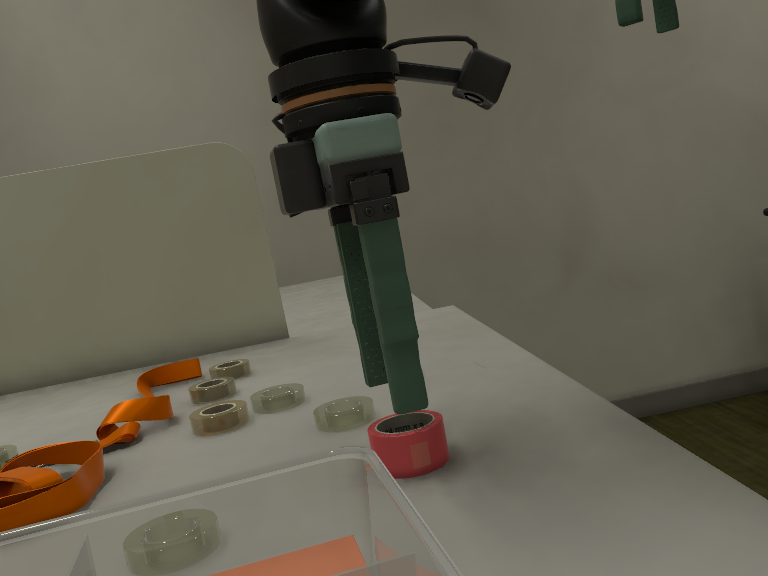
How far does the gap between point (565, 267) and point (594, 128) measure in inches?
18.51

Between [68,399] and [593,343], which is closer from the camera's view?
[68,399]

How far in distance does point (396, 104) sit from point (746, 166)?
8.050ft

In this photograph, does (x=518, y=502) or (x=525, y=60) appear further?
(x=525, y=60)

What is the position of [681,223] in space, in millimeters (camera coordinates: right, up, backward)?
(1014, 220, -2472)

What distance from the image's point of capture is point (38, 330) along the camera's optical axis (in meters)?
0.887

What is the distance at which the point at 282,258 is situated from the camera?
7.690 feet

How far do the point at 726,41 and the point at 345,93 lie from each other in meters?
2.481

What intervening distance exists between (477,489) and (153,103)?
2153 mm

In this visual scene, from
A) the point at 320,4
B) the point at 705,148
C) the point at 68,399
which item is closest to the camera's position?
the point at 320,4

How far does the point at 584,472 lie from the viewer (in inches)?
13.96

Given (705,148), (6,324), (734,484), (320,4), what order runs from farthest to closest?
(705,148) > (6,324) > (320,4) > (734,484)

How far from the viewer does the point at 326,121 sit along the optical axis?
360 millimetres

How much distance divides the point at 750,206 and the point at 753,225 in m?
0.067

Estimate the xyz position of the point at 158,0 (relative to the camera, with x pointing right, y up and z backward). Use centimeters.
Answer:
(-69.2, 88.3, -222.7)

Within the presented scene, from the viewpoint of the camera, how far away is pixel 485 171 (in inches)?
93.87

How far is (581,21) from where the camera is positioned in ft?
7.769

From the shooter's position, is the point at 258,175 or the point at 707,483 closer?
the point at 707,483

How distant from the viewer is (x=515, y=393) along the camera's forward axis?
0.505m

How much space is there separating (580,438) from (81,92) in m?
2.213

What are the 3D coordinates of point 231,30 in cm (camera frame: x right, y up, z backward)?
(-47.5, 80.2, -225.8)

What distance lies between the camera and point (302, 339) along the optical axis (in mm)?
889

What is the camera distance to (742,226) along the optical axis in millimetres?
2496
